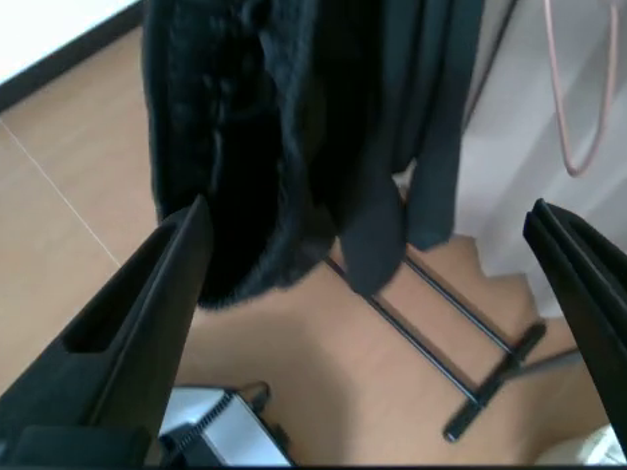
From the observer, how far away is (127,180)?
149.1 centimetres

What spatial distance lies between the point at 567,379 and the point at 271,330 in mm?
828

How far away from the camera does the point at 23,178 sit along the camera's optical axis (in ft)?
4.93

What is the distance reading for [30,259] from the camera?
1.37m

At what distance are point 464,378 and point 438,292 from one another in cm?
24.8

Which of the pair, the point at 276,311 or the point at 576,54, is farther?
the point at 276,311

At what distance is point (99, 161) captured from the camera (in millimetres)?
1529

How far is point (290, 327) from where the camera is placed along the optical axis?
49.24 inches

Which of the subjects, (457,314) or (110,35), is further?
(110,35)

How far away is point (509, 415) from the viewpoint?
1.12 metres

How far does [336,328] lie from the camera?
124.6cm

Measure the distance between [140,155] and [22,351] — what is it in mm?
692

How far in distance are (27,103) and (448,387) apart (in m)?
1.75

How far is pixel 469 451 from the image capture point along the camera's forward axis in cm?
108.9

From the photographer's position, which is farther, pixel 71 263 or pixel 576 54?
pixel 71 263

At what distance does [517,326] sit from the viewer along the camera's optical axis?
1.20 m

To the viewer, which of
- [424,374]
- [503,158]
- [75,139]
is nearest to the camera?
[503,158]

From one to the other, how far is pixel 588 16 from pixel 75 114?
1627 millimetres

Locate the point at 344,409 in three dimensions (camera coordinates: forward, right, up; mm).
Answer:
(1154, 87, -465)

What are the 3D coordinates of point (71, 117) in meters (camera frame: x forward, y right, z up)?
(1.625, -0.872, 0.427)

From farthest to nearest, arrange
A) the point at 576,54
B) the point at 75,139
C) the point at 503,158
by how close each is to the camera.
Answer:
the point at 75,139 > the point at 503,158 > the point at 576,54

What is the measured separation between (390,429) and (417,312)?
0.33 m

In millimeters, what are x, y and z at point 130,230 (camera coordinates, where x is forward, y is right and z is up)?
(1402, -571, 12)
